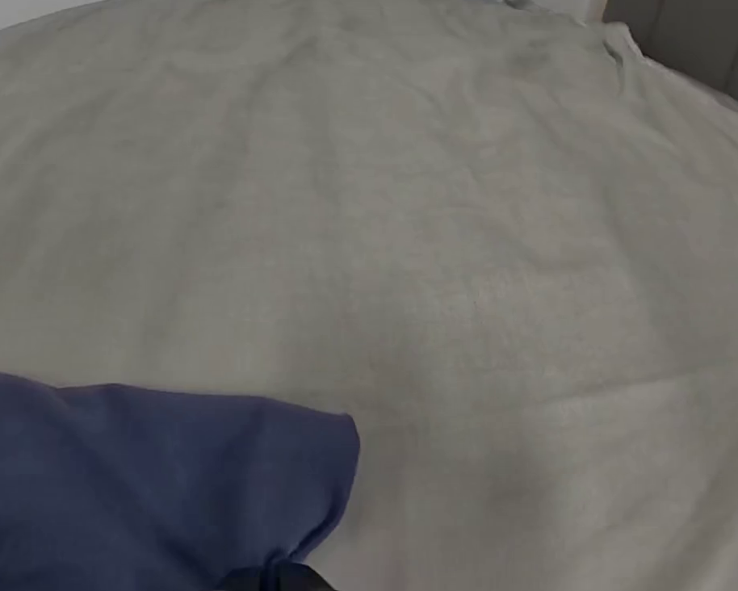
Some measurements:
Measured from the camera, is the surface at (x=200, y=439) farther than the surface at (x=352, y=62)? nope
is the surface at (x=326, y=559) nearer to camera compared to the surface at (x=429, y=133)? yep
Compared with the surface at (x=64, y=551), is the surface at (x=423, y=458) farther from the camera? yep
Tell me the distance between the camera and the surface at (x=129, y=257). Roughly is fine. 7 inches
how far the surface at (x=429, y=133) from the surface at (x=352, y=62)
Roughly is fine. 5 inches
